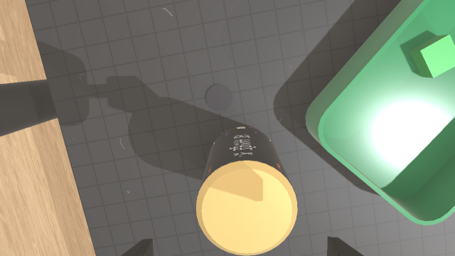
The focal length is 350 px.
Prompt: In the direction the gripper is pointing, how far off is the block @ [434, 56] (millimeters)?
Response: The block @ [434, 56]: 148 millimeters.

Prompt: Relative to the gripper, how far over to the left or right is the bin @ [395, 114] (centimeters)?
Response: Something like 14.7 centimeters to the right.

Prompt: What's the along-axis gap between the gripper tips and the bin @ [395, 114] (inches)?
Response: 6.6 inches from the fingertips.

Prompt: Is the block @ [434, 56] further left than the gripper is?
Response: No

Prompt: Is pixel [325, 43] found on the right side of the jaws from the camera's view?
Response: Yes

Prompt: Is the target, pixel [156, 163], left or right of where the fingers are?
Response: Left.

